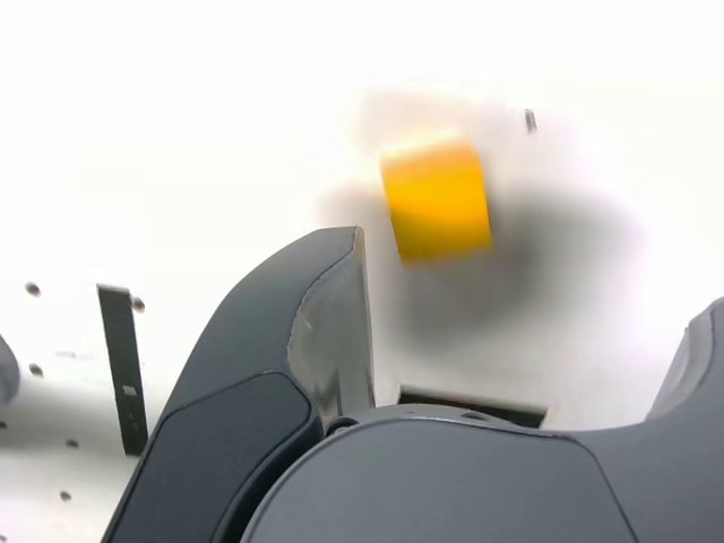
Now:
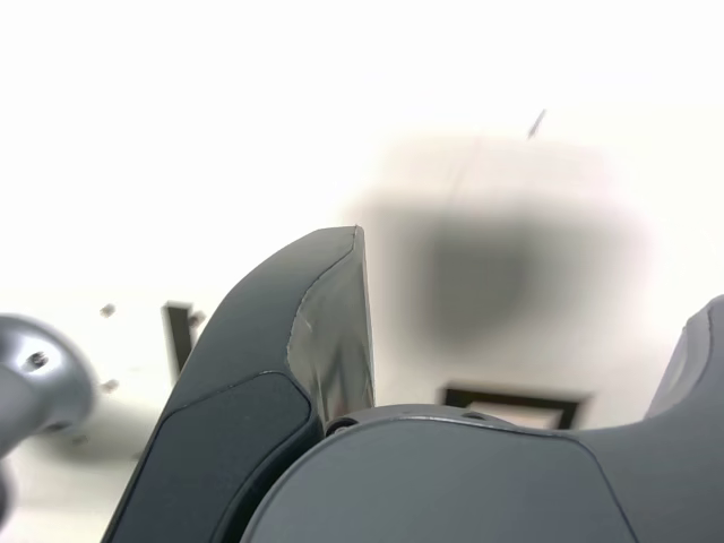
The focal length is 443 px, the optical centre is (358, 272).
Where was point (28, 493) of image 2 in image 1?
out of view
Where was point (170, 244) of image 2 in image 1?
[103, 225]
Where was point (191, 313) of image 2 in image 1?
[126, 302]
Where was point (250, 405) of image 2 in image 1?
on the gripper
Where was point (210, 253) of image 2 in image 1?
[150, 239]
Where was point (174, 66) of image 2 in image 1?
[112, 17]
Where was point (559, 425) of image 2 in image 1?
hidden
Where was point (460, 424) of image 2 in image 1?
on the gripper
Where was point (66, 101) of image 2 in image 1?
out of view
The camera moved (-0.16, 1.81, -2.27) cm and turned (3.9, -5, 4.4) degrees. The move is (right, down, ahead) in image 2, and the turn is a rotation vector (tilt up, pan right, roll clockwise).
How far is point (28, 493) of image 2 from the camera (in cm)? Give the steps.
Same point in image 1: out of view, so can't triangulate
Depth by eye ~ 39.2 cm
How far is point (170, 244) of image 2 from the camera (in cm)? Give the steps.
Same point in image 1: (103, 225)
Lens distortion: small
Without the rotation = (103, 225) rotated by (-3.9, 5, -4.4) degrees = (151, 274)
Parallax in y = 274 - 244 = 30 px
Pixels from centre = 274 - 272 = 2 px
Depth = (focal length * move down - pixels from centre * move ahead) / parallax = (443 * 1.81 - 2 * (-2.27)) / 30 = (801.83 - (-4.54)) / 30 = 806.37 / 30 = 26.9 cm
